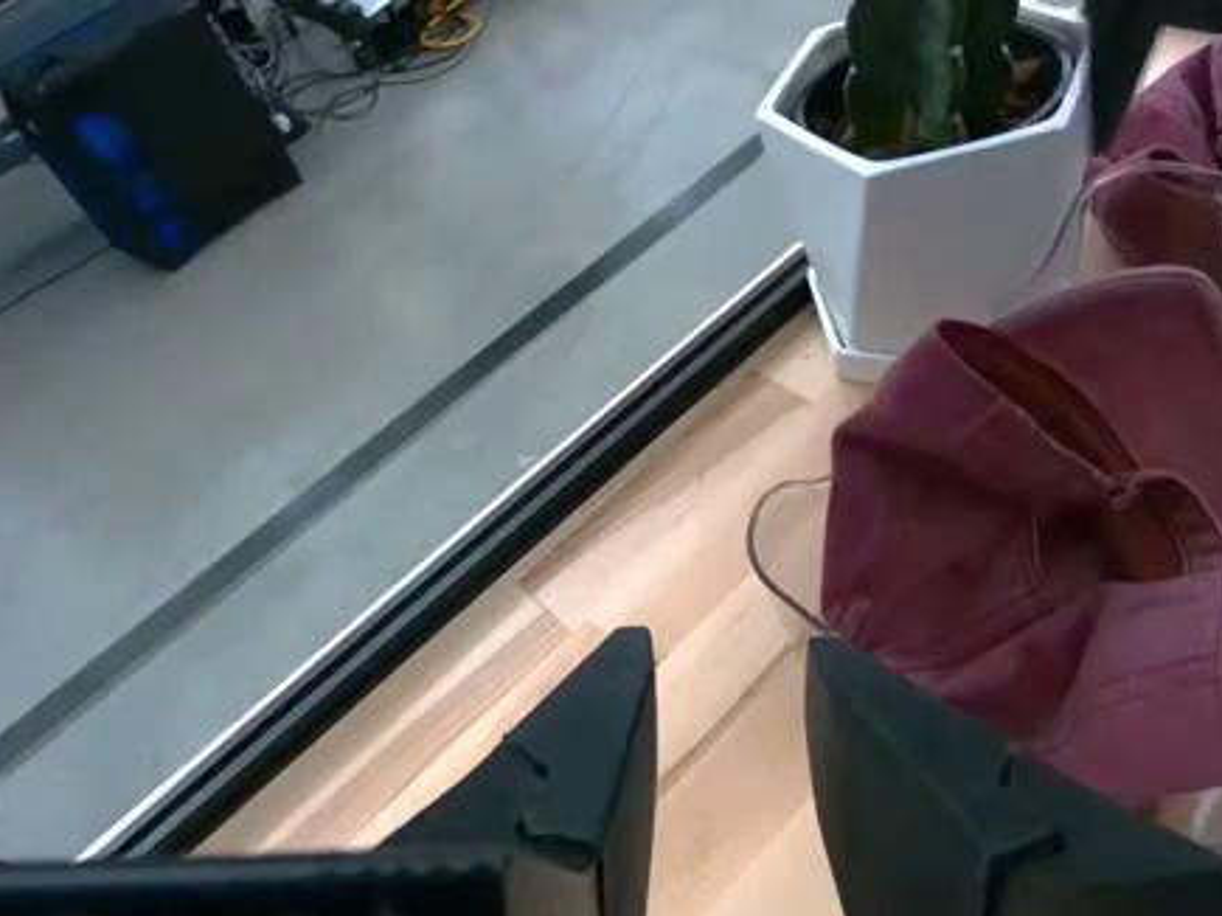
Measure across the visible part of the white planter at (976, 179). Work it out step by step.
True span: about 12.3 cm
Edges: (787, 196), (1083, 170)
Apparent span = sqrt((1083 - 787)^2 + (196 - 170)^2) = 297 px
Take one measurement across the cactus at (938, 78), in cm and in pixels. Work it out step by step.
True span: about 6.5 cm
Edges: (846, 78), (1009, 78)
Apparent span = 1009 - 846 = 163 px
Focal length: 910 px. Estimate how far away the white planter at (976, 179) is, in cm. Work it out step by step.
Distance from the camera = focal length * true span / apparent span = 910 * 12.3 / 297 = 37.7 cm
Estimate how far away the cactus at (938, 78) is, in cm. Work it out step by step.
Distance from the camera = focal length * true span / apparent span = 910 * 6.5 / 163 = 36.3 cm
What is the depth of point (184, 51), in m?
2.311
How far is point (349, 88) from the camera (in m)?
3.010
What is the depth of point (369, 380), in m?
2.105
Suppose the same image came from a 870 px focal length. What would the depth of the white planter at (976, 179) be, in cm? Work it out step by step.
Distance from the camera = focal length * true span / apparent span = 870 * 12.3 / 297 = 36.0 cm
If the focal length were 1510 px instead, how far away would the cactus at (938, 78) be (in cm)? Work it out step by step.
Distance from the camera = focal length * true span / apparent span = 1510 * 6.5 / 163 = 60.2 cm
